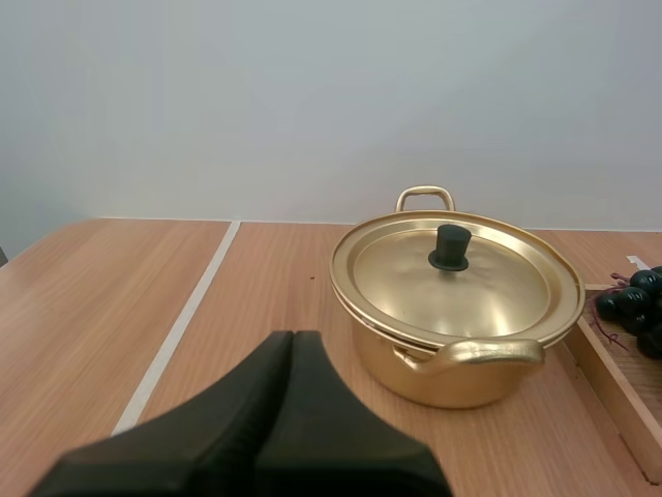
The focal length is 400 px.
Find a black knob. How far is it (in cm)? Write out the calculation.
Pixel: (451, 245)
Endpoints: (447, 270), (452, 224)
Size in pixels = sqrt((452 - 447)^2 + (270 - 224)^2) = 46 px
True size ≈ 3.2 cm
Depth = focal length * true size / size in pixels = 400 * 3.2 / 46 = 27.8 cm
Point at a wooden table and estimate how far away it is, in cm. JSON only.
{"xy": [93, 301], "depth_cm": 36.0}
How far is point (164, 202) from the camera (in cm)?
49.7
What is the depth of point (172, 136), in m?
0.45
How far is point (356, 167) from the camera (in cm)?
46.5
